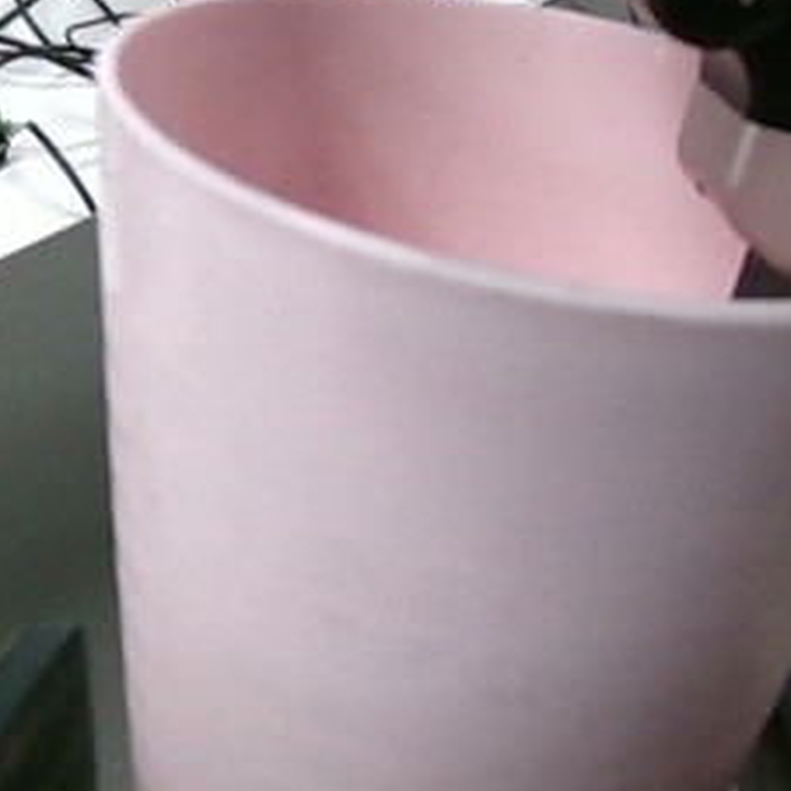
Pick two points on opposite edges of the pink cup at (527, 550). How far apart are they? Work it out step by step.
True span: about 6.2 cm
Endpoints: (110, 356), (786, 671)
Apparent span = sqrt((786 - 110)^2 + (671 - 356)^2) = 746 px
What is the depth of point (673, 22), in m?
0.113
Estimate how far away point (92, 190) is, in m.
0.775
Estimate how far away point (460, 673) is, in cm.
10.3
